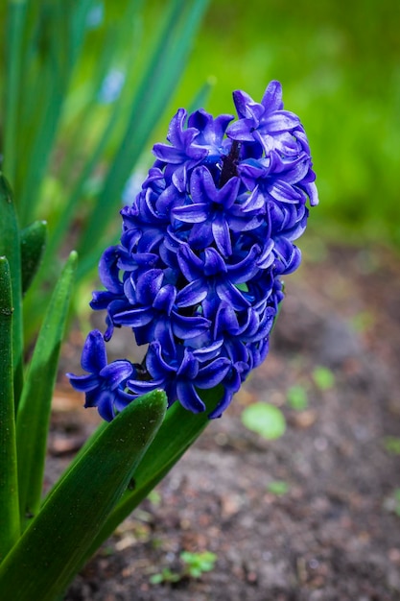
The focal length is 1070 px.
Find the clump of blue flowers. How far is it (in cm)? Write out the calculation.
Location: (204, 257)
Edge pixels: (109, 419), (279, 84)
Size in pixels = sqrt((279 - 109)^2 + (419 - 84)^2) = 376 px
True size ≈ 12.8 cm
Depth = focal length * true size / size in pixels = 1070 * 12.8 / 376 = 36.4 cm
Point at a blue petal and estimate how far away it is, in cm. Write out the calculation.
Location: (94, 352)
Edge pixels: (92, 372), (96, 329)
Size in pixels = sqrt((96 - 92)^2 + (372 - 329)^2) = 43 px
True size ≈ 1.5 cm
Depth = focal length * true size / size in pixels = 1070 * 1.5 / 43 = 37.3 cm
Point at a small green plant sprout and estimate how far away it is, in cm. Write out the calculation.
Location: (188, 569)
Edge pixels: (150, 582), (216, 556)
Size in pixels = sqrt((216 - 150)^2 + (582 - 556)^2) = 71 px
True size ≈ 3.4 cm
Depth = focal length * true size / size in pixels = 1070 * 3.4 / 71 = 51.2 cm
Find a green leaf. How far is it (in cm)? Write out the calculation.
Location: (41, 395)
Edge pixels: (22, 523), (72, 252)
Size in pixels = sqrt((72 - 22)^2 + (523 - 252)^2) = 276 px
True size ≈ 10.7 cm
Depth = focal length * true size / size in pixels = 1070 * 10.7 / 276 = 41.5 cm
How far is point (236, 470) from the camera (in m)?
0.613
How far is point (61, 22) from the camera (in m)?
0.580
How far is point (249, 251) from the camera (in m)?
0.365
